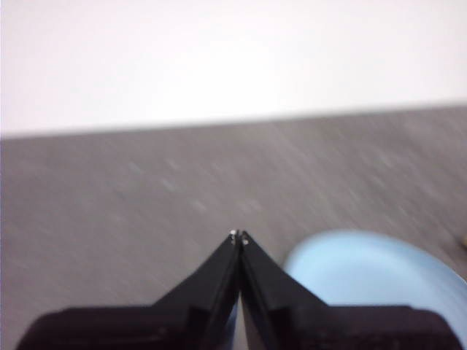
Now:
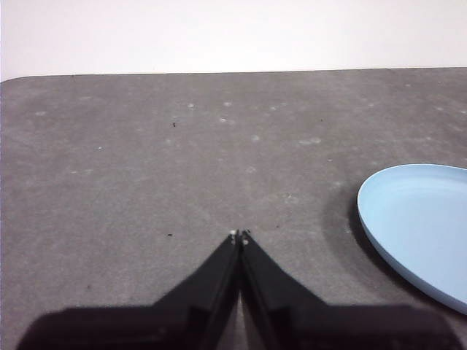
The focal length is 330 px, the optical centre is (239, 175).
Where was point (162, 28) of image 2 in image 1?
[104, 84]
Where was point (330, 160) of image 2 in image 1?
[265, 224]
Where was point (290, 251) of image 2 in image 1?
hidden
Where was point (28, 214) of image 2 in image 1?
out of view
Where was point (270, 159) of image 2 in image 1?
[209, 227]
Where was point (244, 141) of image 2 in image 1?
[185, 207]
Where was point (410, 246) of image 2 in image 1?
hidden
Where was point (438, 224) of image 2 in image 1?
[356, 294]
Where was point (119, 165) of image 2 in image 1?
[54, 246]
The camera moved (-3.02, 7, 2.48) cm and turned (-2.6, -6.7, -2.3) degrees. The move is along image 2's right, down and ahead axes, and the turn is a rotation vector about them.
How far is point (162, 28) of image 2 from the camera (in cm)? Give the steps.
Match in image 1: (104, 84)
Lens distortion: small
With the camera's turn undone = (104, 84) rotated by (2.6, 6.7, 2.3) degrees = (150, 67)
Shift in y = 67 - 28 = 39 px
Pixels from centre = 67 - 175 = -108 px
Depth = (focal length * move down - pixels from centre * move ahead) / shift = (330 * 7 - (-108) * 2.48) / 39 = (2310 - (-267.84)) / 39 = 2577.84 / 39 = 66.1 cm
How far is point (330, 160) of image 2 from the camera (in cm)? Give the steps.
Match in image 1: (265, 224)
Lens distortion: small
With the camera's turn undone = (265, 224) rotated by (2.6, 6.7, 2.3) degrees = (302, 211)
Shift in y = 211 - 160 = 51 px
Pixels from centre = 211 - 175 = 36 px
Depth = (focal length * move down - pixels from centre * move ahead) / shift = (330 * 7 - 36 * 2.48) / 51 = (2310 - 89.28) / 51 = 2220.72 / 51 = 43.5 cm
